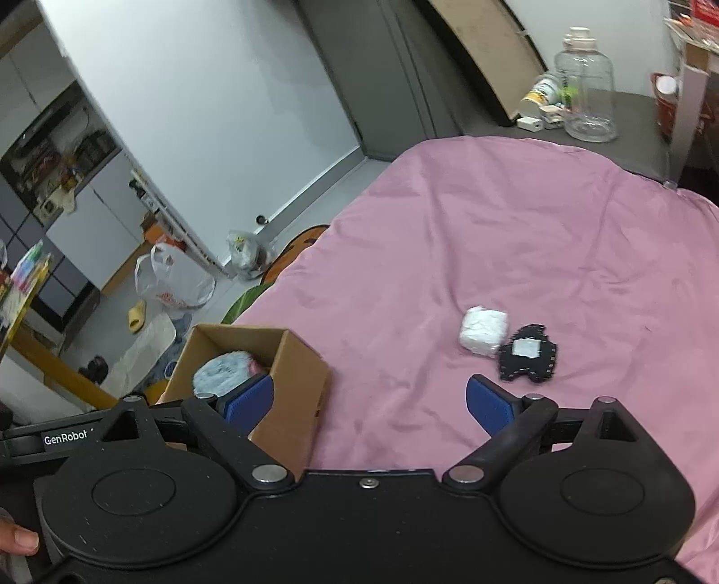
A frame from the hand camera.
Q: Checking: how far is pixel [285, 307] from my camera right now? Use centimeters.
A: Around 46.4 centimeters.
Q: Which is further off, pixel [521, 301] or pixel [405, 108]?
A: Pixel [405, 108], by depth.
Q: Is the camera more than 49 centimeters away from pixel [202, 358]?
A: No.
Q: Can you tell me which is farther away, pixel [599, 109] or pixel [248, 280]?
A: It would be pixel [248, 280].
Q: What's the straight distance from pixel [599, 109] over to pixel [285, 307]? Use centimeters.
A: Just about 65.5 centimeters.
Q: How distant is pixel [248, 280] from pixel [521, 301]? Use centimeters.
A: My estimate is 122.2 centimeters.
Q: I'd like the distance from the camera to pixel [132, 224]. Use centimeters.
A: The depth is 191.7 centimeters.
